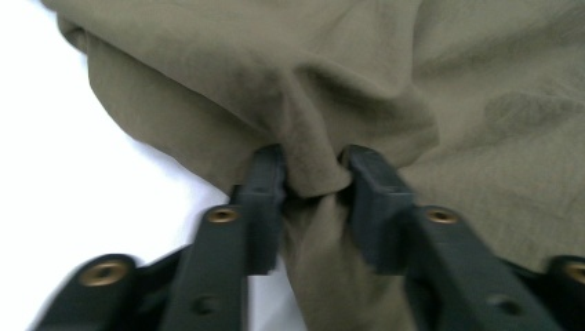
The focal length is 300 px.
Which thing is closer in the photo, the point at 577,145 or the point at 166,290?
the point at 166,290

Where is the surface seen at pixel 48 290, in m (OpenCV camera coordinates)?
(-0.090, 0.046, 0.110)

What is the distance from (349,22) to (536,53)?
115mm

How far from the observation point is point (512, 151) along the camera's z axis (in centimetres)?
14.8

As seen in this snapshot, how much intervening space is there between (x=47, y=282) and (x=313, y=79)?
129 millimetres

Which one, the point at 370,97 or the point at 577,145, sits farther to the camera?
the point at 577,145

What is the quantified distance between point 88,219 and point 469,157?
17.0 cm

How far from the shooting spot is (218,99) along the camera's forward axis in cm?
11.6

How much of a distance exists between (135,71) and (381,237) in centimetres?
12.0

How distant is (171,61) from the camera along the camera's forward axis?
0.383ft

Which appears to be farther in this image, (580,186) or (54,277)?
(580,186)

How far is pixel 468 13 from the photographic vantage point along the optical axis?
16.9 centimetres

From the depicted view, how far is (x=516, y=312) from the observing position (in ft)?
0.160

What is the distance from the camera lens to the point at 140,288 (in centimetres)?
6.1

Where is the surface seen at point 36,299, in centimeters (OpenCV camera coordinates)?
(-9.3, 4.8, 10.7)

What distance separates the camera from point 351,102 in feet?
0.428

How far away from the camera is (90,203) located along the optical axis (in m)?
0.124

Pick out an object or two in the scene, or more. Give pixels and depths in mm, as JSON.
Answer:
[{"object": "garment", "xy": [443, 83], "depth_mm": 165}]
